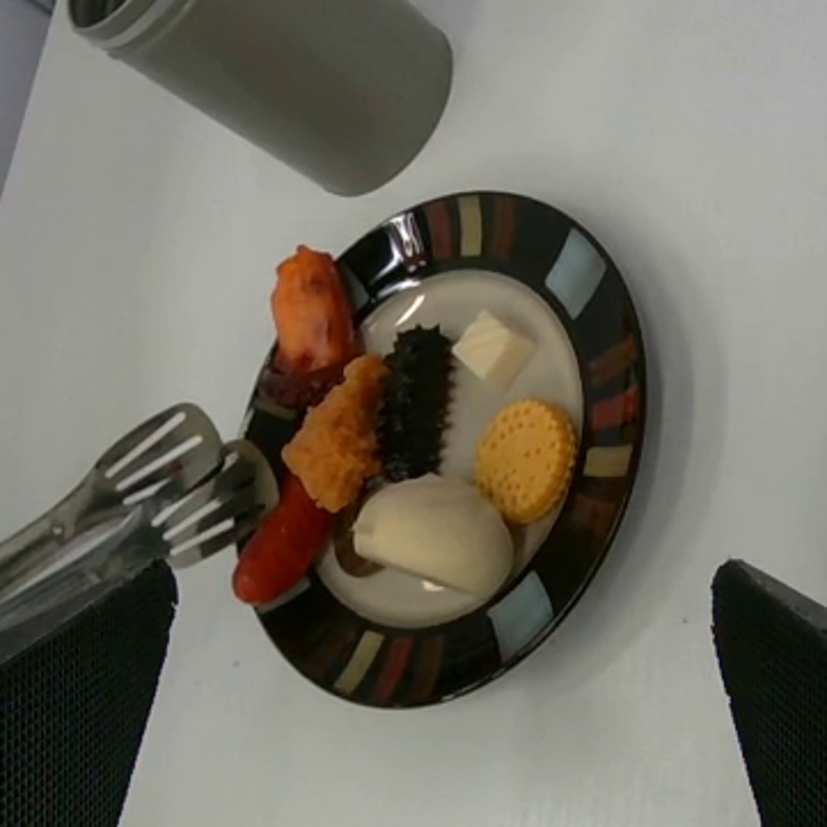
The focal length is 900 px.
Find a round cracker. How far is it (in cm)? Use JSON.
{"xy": [528, 457], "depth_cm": 34.4}
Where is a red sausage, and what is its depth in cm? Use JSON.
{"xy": [276, 550], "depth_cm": 39.2}
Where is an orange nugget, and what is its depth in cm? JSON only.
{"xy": [335, 440], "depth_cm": 37.4}
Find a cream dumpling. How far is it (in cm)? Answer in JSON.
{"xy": [434, 532], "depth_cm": 31.6}
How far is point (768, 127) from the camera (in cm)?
34.2
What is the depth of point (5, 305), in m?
0.749
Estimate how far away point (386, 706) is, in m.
0.350
